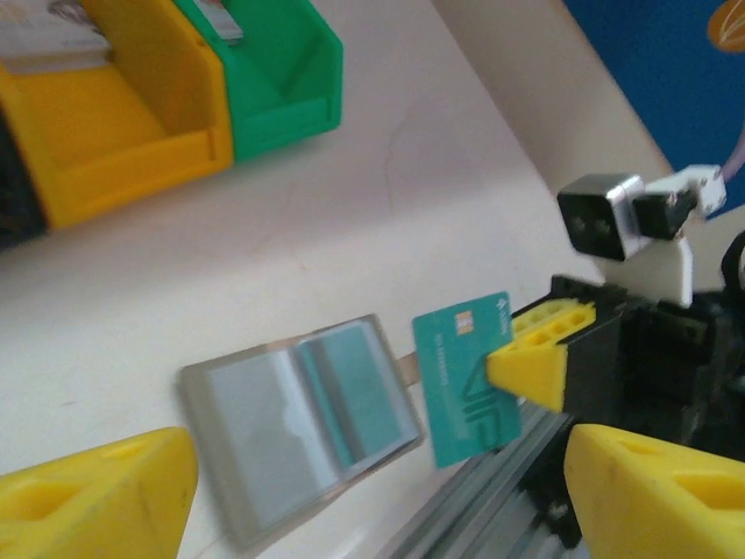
Compute the distance along the gripper's forward axis from the finger tips to the teal credit card located at <363, 390>. Report lengths in inches. Answer in a sentence.
=> In the pointing direction, the distance still to close between the jaws and the teal credit card located at <363, 390> is 7.4 inches.
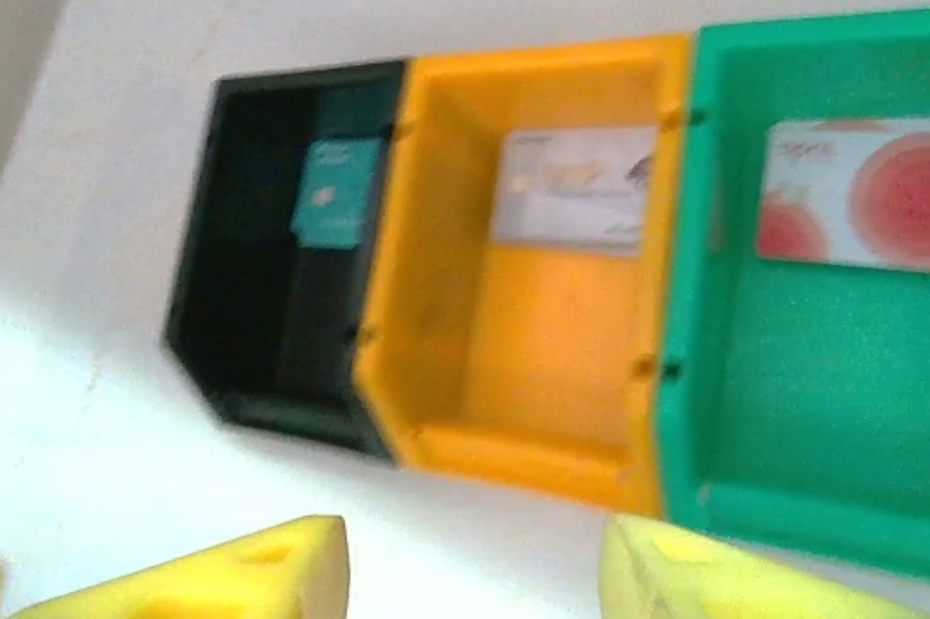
Compute the distance along the gripper's forward axis from the finger tips to the green bin located at <832, 405>. Report lengths in inches. Answer in a sentence.
=> In the pointing direction, the distance still to close between the jaws and the green bin located at <832, 405> is 6.3 inches.
